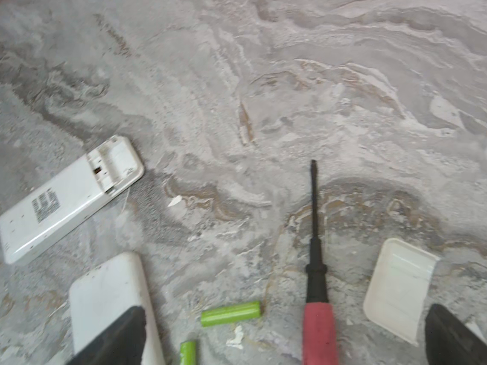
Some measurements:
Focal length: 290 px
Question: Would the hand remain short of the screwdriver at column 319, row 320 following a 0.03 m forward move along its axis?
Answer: Yes.

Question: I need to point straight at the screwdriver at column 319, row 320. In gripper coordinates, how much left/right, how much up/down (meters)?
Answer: Right 0.025 m; down 0.081 m.

